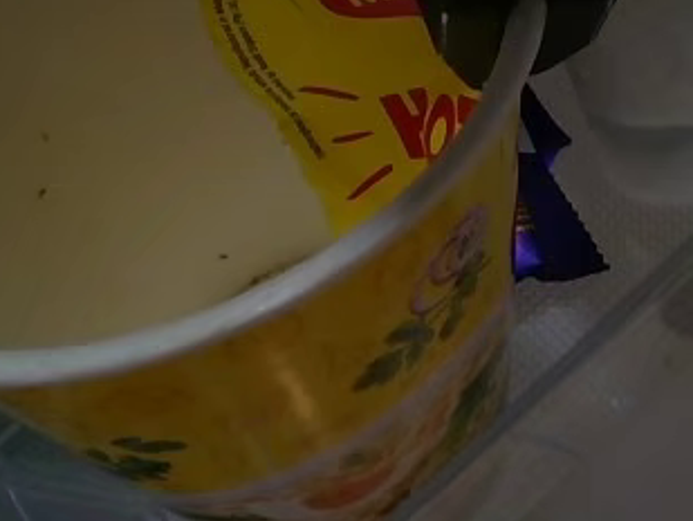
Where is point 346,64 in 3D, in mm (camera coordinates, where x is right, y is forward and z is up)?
(0, 122, 27)

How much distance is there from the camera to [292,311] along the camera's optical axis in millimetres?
79

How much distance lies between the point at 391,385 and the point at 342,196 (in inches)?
1.45

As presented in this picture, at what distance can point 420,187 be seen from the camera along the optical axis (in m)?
0.08

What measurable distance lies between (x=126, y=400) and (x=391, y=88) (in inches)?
2.32

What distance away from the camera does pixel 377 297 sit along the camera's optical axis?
3.39 inches

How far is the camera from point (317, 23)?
11.9 centimetres

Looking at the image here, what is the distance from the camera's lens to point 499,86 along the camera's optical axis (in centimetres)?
8.1

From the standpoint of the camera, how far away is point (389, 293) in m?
0.09

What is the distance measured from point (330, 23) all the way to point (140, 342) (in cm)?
5.8

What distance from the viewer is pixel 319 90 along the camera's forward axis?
0.414 feet

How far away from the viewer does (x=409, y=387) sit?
114 mm

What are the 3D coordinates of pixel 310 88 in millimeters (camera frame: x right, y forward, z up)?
(-5, 126, 25)

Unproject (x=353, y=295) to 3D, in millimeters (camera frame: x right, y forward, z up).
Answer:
(1, 82, -3)

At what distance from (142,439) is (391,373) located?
2.9 cm

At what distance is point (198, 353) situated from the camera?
3.13 inches
